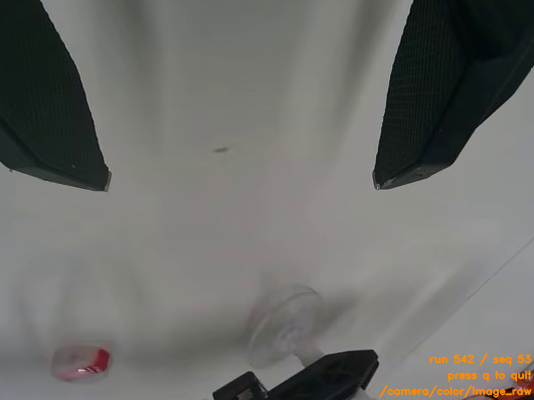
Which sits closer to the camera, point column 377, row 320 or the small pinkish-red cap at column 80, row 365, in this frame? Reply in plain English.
Between point column 377, row 320 and the small pinkish-red cap at column 80, row 365, the one more in the foreground is the small pinkish-red cap at column 80, row 365.
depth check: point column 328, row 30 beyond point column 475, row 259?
No.
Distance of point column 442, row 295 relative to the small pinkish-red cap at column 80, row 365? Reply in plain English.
The distance of the small pinkish-red cap at column 80, row 365 from point column 442, row 295 is about 0.285 m.
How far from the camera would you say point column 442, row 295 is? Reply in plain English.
The distance from the camera to point column 442, row 295 is 0.321 m.
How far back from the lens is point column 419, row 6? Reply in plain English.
Along the camera's viewing axis, point column 419, row 6 is 0.072 m out.
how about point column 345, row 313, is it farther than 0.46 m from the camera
No.
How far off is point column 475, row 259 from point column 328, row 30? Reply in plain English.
The estimated distance from point column 475, row 259 to point column 328, row 30 is 0.220 m.
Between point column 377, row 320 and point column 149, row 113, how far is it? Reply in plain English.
Point column 149, row 113 and point column 377, row 320 sit about 0.262 m from each other.
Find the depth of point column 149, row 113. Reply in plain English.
The depth of point column 149, row 113 is 0.170 m.
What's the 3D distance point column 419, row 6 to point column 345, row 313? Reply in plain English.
Measured point to point, point column 419, row 6 and point column 345, row 313 are 0.276 m apart.
